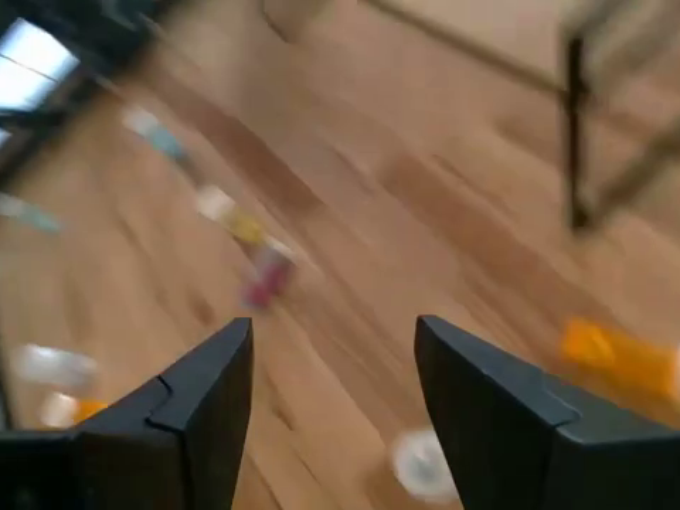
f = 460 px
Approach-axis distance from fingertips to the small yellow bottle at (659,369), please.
124 mm or so.
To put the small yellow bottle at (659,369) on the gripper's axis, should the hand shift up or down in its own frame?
Shift down.
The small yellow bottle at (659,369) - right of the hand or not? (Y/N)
Y
